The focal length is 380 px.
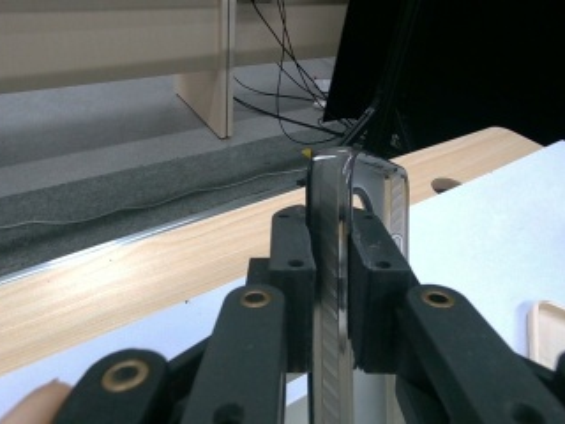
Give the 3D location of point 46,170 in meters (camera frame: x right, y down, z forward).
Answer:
(-0.888, -0.156, 1.455)

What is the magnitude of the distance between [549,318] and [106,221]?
49.87 inches

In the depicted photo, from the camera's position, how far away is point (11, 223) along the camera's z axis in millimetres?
1236

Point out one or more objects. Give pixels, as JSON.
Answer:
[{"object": "thin case", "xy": [371, 188]}]

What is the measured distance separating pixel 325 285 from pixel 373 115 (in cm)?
150.4

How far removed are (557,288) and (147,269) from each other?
359 millimetres

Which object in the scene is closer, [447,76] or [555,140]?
[555,140]

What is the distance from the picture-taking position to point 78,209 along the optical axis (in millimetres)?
1316

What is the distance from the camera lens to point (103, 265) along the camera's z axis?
0.326m

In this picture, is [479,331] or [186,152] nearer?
[479,331]

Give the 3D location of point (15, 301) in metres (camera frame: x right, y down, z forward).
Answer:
(-0.202, 0.068, 0.292)

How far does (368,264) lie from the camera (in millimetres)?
77

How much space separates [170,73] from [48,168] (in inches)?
23.08

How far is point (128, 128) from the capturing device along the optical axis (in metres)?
1.740

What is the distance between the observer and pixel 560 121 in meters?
1.004

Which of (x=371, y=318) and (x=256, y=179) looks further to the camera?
(x=256, y=179)

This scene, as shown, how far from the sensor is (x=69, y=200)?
4.400ft

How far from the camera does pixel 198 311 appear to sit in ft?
0.904
